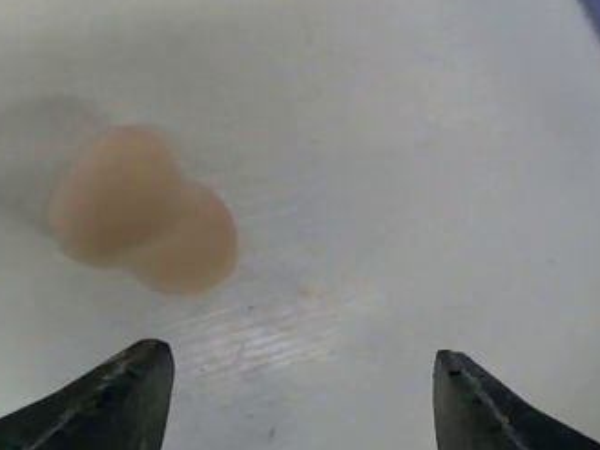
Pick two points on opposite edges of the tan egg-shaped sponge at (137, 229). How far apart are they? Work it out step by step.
Actual size ≈ 3.3 cm
Opposite edges: (101, 265), (187, 181)
Size in the image = √((187 - 101)² + (265 - 181)²) = 120 px
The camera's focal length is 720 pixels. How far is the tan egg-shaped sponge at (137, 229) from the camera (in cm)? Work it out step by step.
Depth = focal length × actual size / size in the image = 720 × 3.3 / 120 = 19.8 cm
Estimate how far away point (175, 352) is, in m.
0.236
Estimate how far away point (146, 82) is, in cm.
21.3
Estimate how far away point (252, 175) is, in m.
0.237
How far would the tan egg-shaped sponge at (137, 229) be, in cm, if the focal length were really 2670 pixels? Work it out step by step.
Depth = focal length × actual size / size in the image = 2670 × 3.3 / 120 = 73.4 cm
